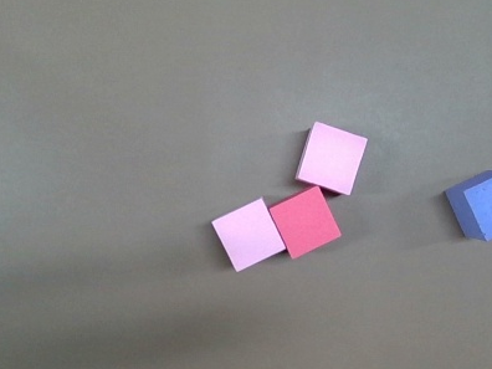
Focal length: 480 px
Would you mind estimating how wide the red block located at (307, 220) is, in inches? A rough figure will do.
Answer:
The width across the red block located at (307, 220) works out to 2 inches.
How far away does the red block located at (307, 220) sit from the point where this was shot, in inches? A rough figure will do.
Answer:
In camera coordinates, the red block located at (307, 220) has a depth of 20 inches.
How far from the red block located at (307, 220) is the purple block located at (491, 203), in inches? A rough figure will do.
Answer:
Going straight from the purple block located at (491, 203) to the red block located at (307, 220) covers 8 inches.
